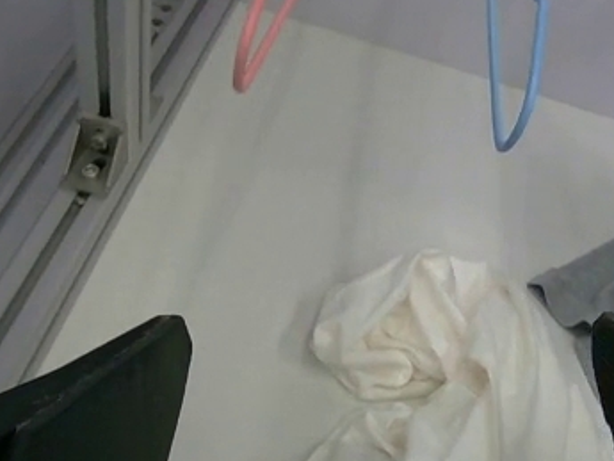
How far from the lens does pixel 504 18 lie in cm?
74.2

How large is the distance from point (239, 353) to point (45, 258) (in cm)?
14.5

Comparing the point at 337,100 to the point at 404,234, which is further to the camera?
the point at 337,100

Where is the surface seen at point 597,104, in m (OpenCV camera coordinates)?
(0.344, -0.150, 0.794)

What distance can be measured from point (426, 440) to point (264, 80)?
420mm

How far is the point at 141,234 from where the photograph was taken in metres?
0.557

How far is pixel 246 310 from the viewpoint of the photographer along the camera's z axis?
528 millimetres

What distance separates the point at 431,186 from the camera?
0.659m

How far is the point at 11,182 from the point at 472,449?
41.7cm

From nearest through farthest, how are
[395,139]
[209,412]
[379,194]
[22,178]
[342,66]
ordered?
[209,412]
[22,178]
[379,194]
[395,139]
[342,66]

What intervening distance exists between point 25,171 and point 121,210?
3.78 inches

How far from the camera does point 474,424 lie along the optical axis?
41.6 centimetres

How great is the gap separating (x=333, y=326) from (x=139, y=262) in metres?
0.160

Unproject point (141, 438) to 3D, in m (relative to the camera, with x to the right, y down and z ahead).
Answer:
(-0.029, 0.037, 0.126)

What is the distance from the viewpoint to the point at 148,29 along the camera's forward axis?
491 mm

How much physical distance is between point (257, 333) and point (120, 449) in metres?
0.401

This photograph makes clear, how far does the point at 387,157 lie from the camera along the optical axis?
674 millimetres

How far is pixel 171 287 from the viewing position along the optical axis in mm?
531

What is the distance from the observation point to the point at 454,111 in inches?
29.30

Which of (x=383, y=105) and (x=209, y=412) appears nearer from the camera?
(x=209, y=412)

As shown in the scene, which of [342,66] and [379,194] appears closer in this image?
[379,194]

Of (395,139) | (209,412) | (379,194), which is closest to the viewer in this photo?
(209,412)

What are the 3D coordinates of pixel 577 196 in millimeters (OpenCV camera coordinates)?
(279, -35, 692)
